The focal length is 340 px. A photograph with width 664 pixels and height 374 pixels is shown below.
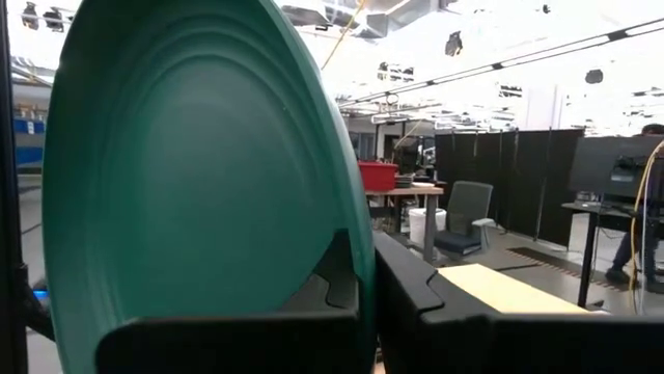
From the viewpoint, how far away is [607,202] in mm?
2357

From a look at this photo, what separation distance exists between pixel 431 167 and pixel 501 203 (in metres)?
1.162

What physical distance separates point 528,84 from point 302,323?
210.68 inches

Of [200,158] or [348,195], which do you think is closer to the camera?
[348,195]

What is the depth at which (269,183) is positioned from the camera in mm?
134

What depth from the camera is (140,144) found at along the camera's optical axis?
17.2cm

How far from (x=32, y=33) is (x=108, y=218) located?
4623 mm

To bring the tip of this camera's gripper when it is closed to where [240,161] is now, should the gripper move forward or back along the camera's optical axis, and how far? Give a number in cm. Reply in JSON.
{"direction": "forward", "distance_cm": 3.2}

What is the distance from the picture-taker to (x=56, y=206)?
17.7 centimetres

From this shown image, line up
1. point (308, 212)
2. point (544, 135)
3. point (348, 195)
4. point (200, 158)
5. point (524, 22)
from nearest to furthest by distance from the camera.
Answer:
1. point (348, 195)
2. point (308, 212)
3. point (200, 158)
4. point (524, 22)
5. point (544, 135)

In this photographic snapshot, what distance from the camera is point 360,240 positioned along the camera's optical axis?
7.9 centimetres

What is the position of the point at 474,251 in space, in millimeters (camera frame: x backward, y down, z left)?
(-3254, 625, -1334)

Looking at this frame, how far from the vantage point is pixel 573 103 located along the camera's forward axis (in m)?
4.183

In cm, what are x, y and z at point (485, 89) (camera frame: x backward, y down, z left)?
(-479.3, -139.3, -211.7)

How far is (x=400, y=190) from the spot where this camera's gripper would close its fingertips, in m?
2.997

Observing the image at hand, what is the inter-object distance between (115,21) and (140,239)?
0.106m

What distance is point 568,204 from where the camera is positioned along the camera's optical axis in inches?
100.25

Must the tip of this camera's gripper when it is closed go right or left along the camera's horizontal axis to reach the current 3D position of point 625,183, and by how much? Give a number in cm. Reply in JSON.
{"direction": "right", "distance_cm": 190.8}

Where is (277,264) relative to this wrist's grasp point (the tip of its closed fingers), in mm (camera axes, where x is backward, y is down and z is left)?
(-26, 12, 34)

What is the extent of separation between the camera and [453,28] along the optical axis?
4083 mm

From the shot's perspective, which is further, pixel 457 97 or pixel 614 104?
pixel 457 97

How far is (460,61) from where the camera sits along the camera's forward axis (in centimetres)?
430.5

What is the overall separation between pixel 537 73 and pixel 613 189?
8.798 feet

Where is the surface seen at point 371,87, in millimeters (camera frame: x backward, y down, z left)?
(-4601, -1359, -477)

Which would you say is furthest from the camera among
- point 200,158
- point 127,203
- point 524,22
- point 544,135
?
point 544,135

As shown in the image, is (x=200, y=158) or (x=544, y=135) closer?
(x=200, y=158)

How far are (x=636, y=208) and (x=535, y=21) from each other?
2.532 meters
